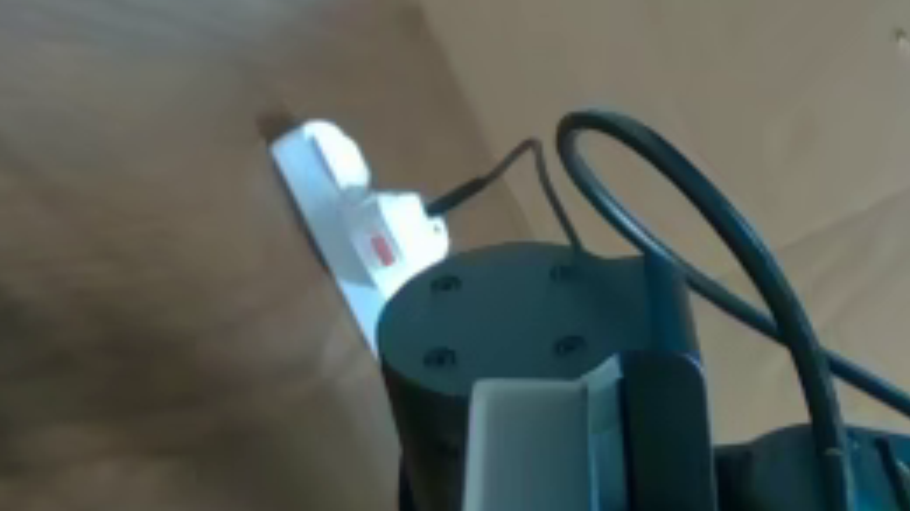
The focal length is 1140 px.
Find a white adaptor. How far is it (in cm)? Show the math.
Position in the image: (379, 239)
Edges: (317, 247), (412, 196)
Apparent span = sqrt((412 - 317)^2 + (247 - 196)^2) = 108 px
Physical span ≈ 6.4 cm
Depth = focal length * physical span / apparent span = 1140 * 6.4 / 108 = 67.6 cm
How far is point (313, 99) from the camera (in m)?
0.751
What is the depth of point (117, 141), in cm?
51.7
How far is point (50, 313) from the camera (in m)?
0.427
